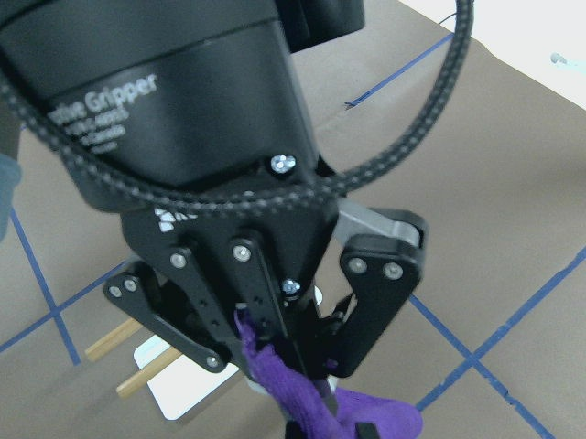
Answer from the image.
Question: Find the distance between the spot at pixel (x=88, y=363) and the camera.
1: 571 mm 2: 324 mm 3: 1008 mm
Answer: 1: 571 mm

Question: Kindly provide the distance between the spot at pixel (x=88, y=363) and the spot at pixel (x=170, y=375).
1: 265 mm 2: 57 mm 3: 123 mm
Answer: 3: 123 mm

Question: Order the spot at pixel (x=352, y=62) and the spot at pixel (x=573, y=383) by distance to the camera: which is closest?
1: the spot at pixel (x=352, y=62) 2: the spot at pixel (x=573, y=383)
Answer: 2: the spot at pixel (x=573, y=383)

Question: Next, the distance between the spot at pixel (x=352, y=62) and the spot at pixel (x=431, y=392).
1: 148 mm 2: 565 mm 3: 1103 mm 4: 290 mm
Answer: 2: 565 mm

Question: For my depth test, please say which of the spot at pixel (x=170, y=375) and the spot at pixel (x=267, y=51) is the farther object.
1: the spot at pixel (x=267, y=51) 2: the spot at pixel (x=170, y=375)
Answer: 2: the spot at pixel (x=170, y=375)

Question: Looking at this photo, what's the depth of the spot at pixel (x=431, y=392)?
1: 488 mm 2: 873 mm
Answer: 1: 488 mm

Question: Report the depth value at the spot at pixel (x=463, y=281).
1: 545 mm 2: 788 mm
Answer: 1: 545 mm

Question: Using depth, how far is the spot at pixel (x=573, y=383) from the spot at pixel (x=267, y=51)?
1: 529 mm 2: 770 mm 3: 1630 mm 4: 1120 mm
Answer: 1: 529 mm

